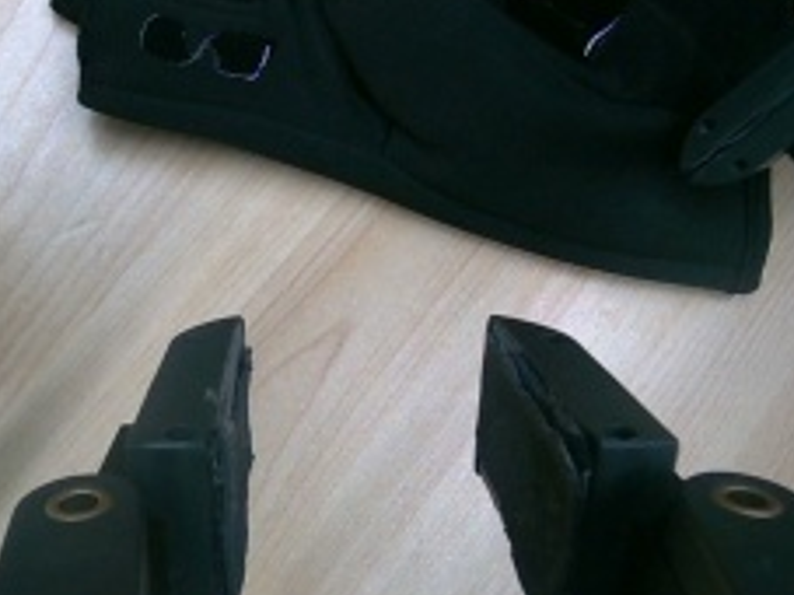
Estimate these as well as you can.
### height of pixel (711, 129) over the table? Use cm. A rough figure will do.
Its height is 2 cm.

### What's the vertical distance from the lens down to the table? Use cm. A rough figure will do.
It's 18 cm up.

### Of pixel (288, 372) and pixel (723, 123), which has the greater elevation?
It's pixel (723, 123).

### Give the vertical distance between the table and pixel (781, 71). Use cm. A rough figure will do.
Its height is 4 cm.

